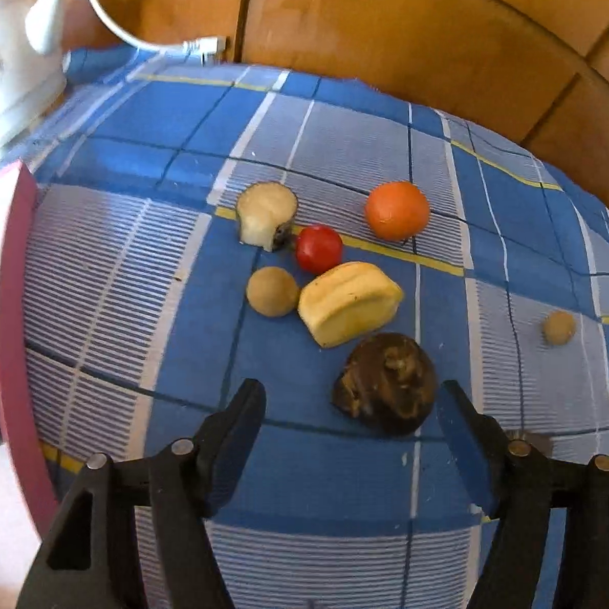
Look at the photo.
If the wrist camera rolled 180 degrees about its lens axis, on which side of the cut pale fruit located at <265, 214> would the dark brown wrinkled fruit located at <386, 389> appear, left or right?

Left

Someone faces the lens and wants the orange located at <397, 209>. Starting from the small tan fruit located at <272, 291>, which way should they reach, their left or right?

Left

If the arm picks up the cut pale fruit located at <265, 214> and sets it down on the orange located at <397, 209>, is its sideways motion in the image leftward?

No

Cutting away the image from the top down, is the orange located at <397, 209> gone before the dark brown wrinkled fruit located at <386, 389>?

Yes

